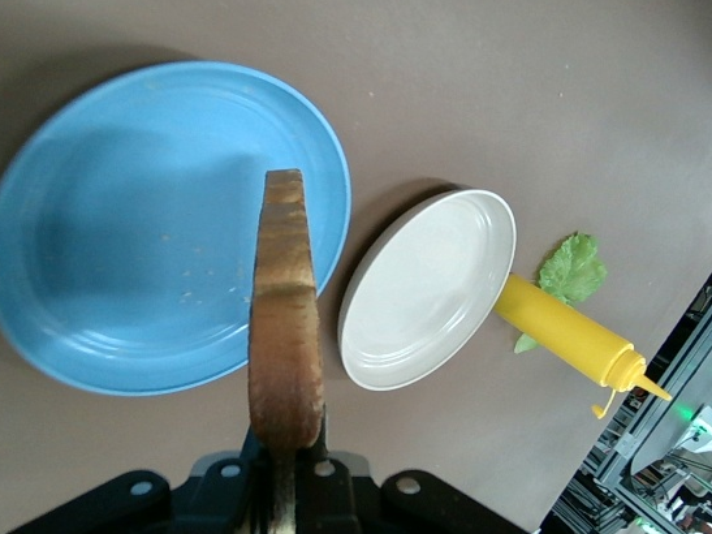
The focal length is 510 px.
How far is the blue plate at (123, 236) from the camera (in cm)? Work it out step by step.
Actual span ≈ 19.3 cm
Edges: (22, 357), (302, 96)
Span in pixels = √((302 - 22)² + (357 - 96)²) = 383 px
Depth = focal length × actual span / span in pixels = 510 × 19.3 / 383 = 25.7 cm
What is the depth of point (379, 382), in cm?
46.2
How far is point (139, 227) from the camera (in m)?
0.268
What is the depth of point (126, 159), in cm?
25.0
